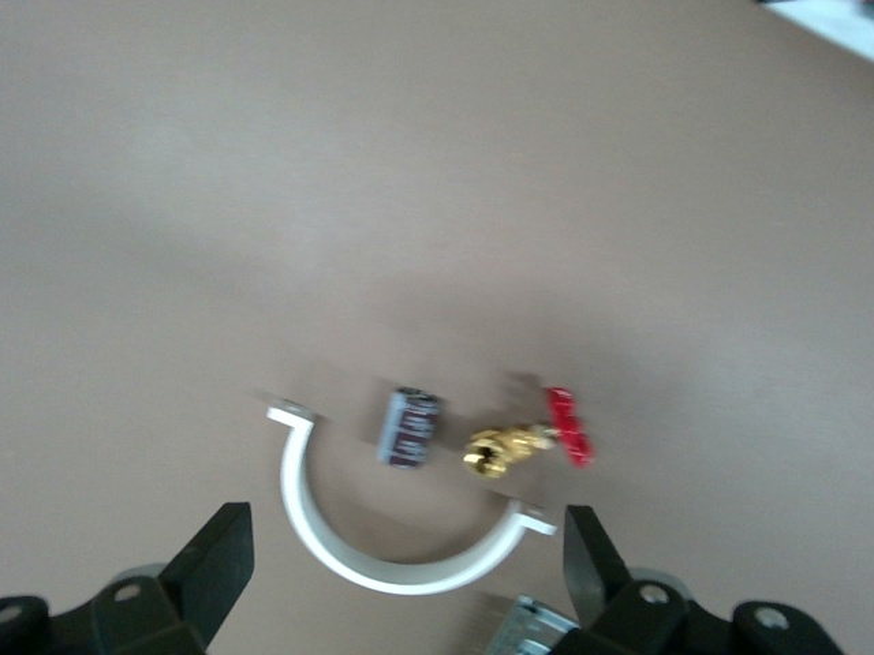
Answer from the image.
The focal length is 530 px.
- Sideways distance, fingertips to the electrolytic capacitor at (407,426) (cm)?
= left: 1.1
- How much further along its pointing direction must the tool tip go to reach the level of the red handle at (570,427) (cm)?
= 15.6
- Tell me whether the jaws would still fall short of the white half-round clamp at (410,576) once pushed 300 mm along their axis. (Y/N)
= N
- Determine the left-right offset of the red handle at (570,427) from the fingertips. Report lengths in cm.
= right: 8.8
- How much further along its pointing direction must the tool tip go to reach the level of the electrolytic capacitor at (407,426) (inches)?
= 6.7
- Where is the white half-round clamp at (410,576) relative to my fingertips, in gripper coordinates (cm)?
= left: 1.1, then down: 12.2, then forward: 18.7
